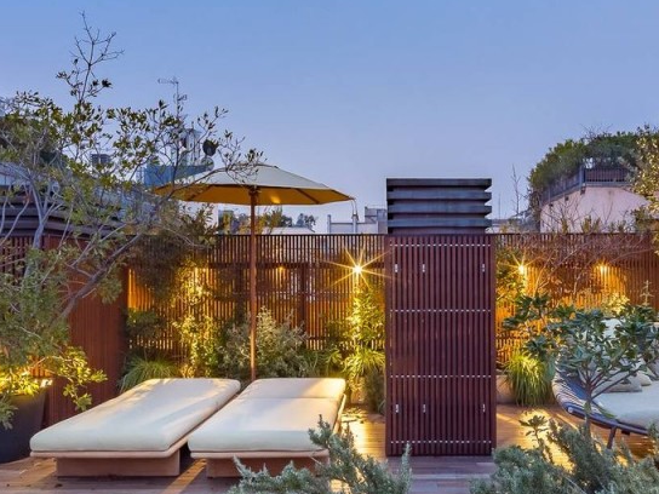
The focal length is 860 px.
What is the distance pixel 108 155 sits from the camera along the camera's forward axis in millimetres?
8836

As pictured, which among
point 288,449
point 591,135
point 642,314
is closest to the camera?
point 642,314

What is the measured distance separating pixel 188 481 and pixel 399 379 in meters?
1.98

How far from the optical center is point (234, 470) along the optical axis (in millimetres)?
6284

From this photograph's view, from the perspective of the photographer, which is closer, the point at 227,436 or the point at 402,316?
the point at 227,436

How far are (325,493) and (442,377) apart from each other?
526 centimetres

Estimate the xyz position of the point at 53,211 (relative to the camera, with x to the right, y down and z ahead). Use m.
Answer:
(-2.62, -0.32, 8.54)

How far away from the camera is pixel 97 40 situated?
28.4 ft

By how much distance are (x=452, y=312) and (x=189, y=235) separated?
454 cm

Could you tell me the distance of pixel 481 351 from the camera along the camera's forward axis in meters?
7.28

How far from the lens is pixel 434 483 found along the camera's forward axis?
244 inches

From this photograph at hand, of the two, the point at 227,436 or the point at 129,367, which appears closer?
the point at 227,436

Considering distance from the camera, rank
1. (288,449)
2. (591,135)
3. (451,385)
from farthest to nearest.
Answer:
(591,135), (451,385), (288,449)

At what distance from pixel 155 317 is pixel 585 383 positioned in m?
7.85

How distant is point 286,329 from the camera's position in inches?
433

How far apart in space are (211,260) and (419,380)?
4697 millimetres

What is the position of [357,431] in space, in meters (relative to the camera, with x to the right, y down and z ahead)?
(0.30, 1.90, 8.64)

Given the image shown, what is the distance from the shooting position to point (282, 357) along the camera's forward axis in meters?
10.6

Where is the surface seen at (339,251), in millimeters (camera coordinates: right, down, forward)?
(151, 73, 11361)

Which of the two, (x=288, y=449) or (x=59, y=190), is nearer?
(x=288, y=449)

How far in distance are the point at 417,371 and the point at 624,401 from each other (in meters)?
1.76

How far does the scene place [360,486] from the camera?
7.07ft

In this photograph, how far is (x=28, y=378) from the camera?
7311 millimetres
